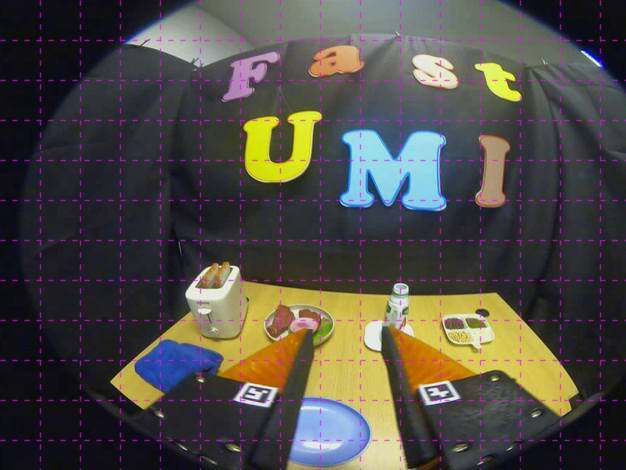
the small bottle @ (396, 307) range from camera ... 47.6 cm
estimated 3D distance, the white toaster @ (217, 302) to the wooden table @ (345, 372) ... 36.5 cm
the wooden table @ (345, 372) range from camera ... 43.2 cm
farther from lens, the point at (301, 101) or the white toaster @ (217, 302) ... the point at (301, 101)
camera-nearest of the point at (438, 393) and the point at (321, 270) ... the point at (438, 393)
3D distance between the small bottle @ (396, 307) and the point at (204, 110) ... 116.3 cm
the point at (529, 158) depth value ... 50.9 cm
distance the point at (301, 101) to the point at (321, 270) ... 73.8 cm
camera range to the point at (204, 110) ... 80.9 cm
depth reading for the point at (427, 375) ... 7.2 cm
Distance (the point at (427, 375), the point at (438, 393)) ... 2.1 cm
